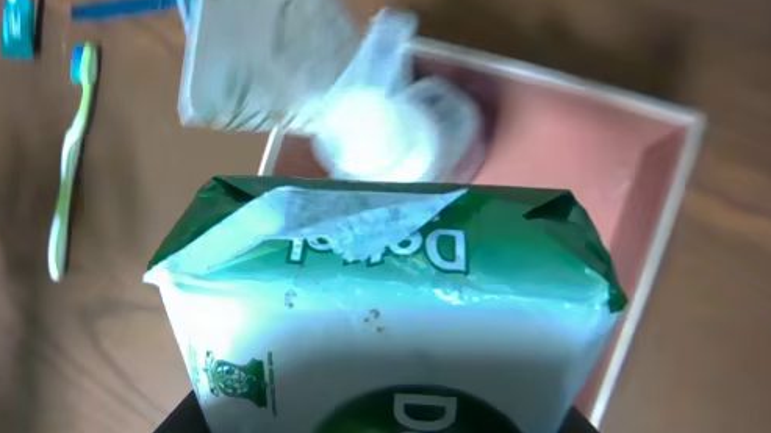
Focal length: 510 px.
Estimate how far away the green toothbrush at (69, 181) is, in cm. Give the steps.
Physical size ≈ 18.8 cm
Edge pixels: (57, 281), (87, 43)
Size in the image = sqrt((87 - 57)^2 + (281 - 43)^2) = 240 px
Distance from the camera = focal length * physical size / size in the image = 510 * 18.8 / 240 = 40.0 cm
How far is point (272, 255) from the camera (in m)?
0.06
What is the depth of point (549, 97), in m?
0.32
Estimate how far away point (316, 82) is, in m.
0.20
